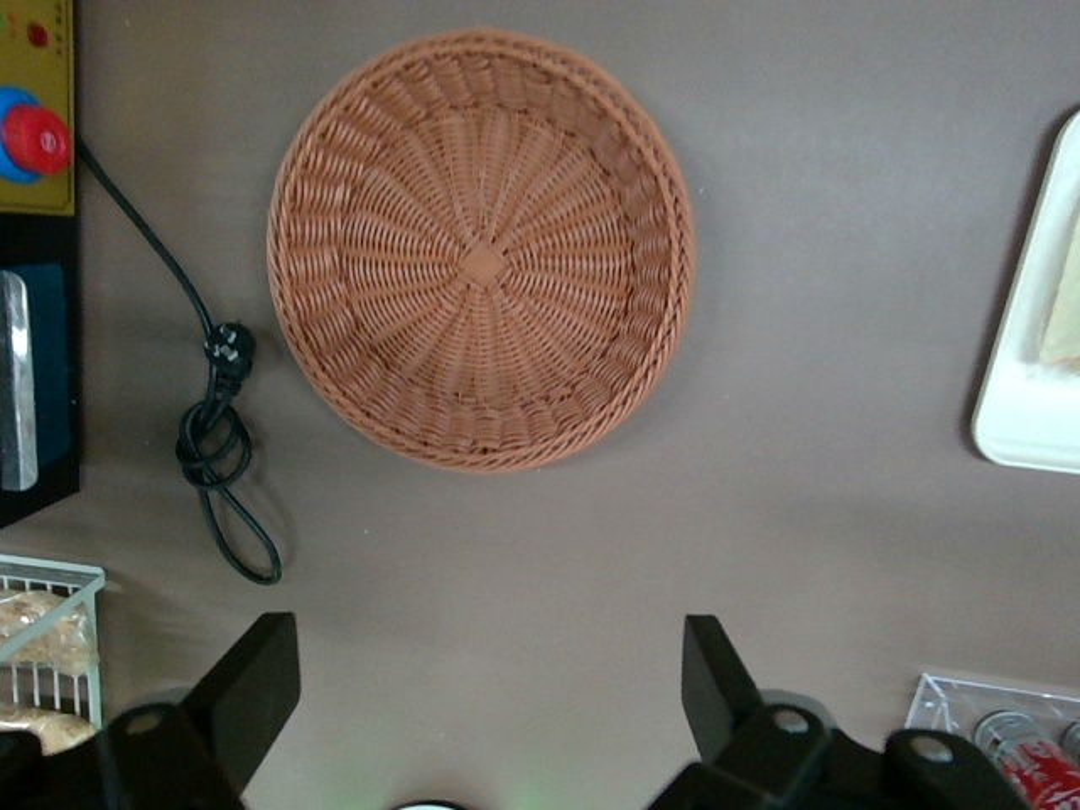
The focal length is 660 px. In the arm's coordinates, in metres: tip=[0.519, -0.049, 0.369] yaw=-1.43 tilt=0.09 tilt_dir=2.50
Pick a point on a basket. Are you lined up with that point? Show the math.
Basket: pixel (481, 232)
Where the gripper would land: (555, 376)
Offset right in the image ≈ -0.052 m
Offset up in the image ≈ 0.109 m
Image right, in the arm's axes = (cos(yaw), sin(yaw)) = (cos(-1.43), sin(-1.43)) = (0.140, -0.990)
Image up, in the arm's axes = (-sin(yaw), cos(yaw)) = (0.990, 0.140)
Move = offset right × image right + offset up × image up = -0.052 × (0.140, -0.990) + 0.109 × (0.990, 0.140) = (0.101, 0.067) m
New position = tip + move = (0.519, -0.049) + (0.101, 0.067) = (0.620, 0.018) m
Distance to move = √(0.101² + 0.067²) = 0.121 m
Lined up (within 0.02 m)? 0.121 ≥ 0.02, so no
